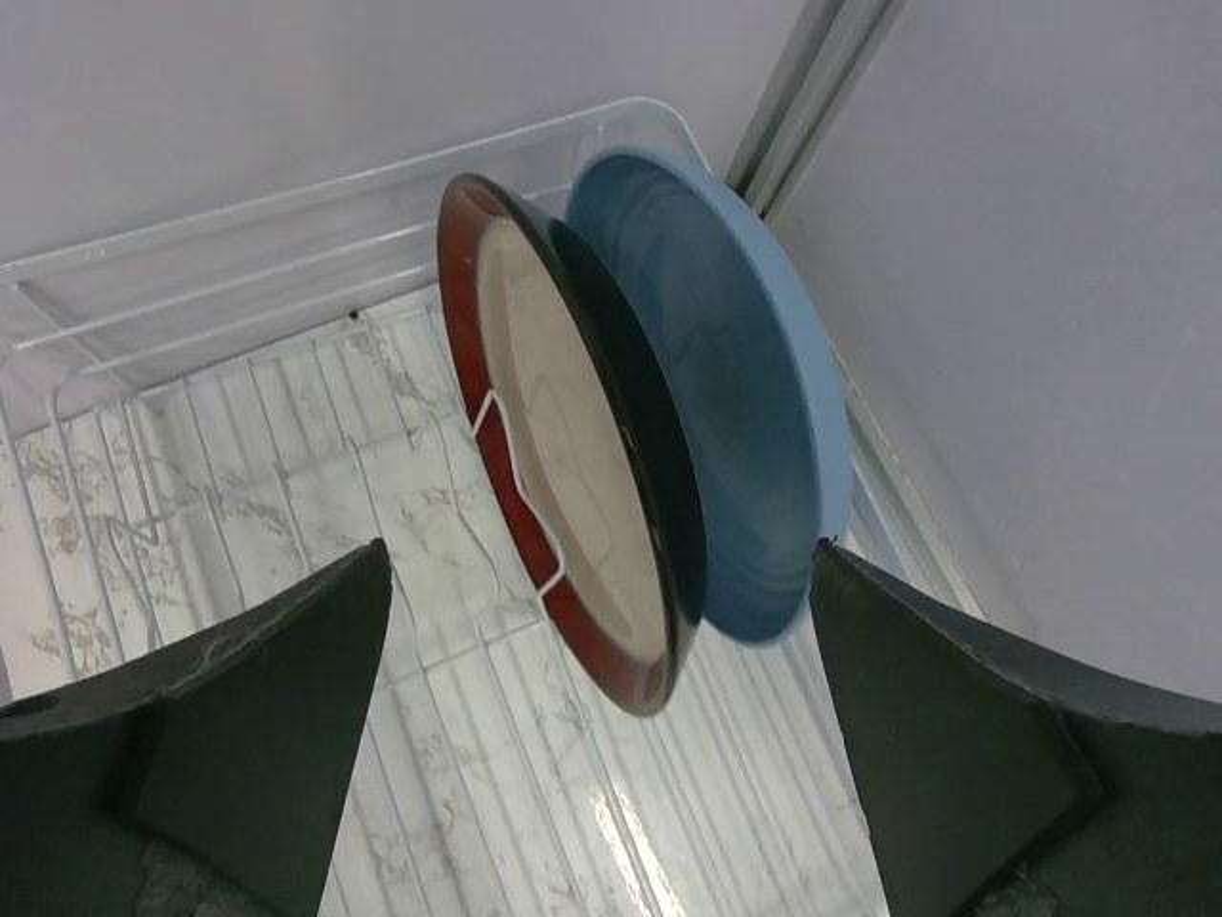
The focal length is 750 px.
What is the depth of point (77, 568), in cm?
35.1
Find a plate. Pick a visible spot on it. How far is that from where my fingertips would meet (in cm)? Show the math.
Where the fingertips would meet: at (597, 564), depth ≈ 14.9 cm
Plate: at (558, 501), depth ≈ 33.4 cm
Ahead = object depth - fingertip depth = 33.4 - 14.9 = 18.5 cm
Right of the fingertips ≈ -2.0 cm
Down from the fingertips ≈ -0.2 cm
Total distance = √(ahead² + right² + down²) = √(18.5² + (-2.0)² + (-0.2)²) = 18.6 cm
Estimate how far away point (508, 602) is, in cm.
37.4
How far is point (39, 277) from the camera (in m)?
0.28
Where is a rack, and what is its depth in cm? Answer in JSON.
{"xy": [193, 476], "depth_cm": 37.0}
